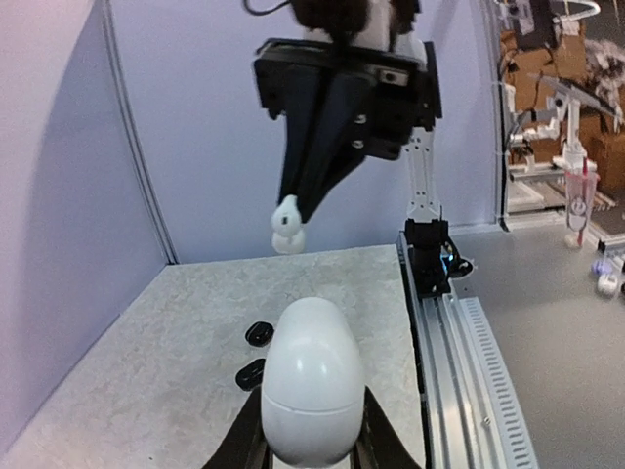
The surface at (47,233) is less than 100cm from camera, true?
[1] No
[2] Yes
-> 2
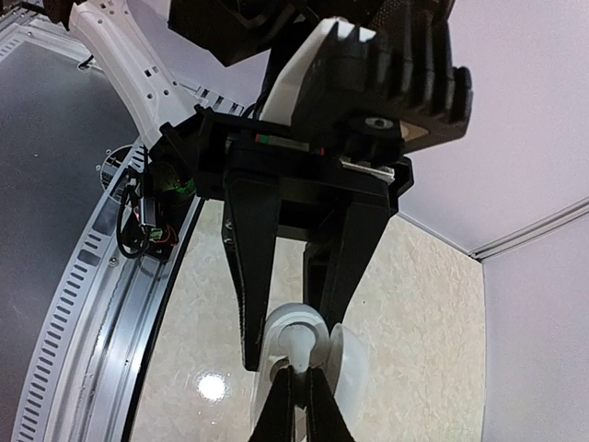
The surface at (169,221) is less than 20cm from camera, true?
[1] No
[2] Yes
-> 1
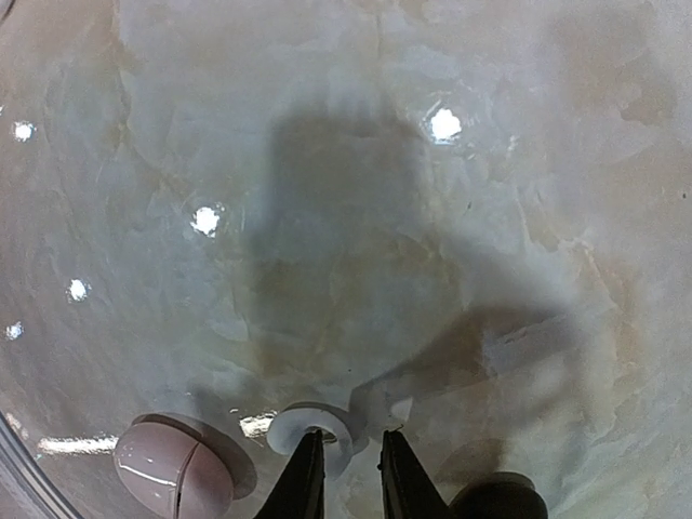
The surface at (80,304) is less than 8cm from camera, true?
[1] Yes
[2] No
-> 2
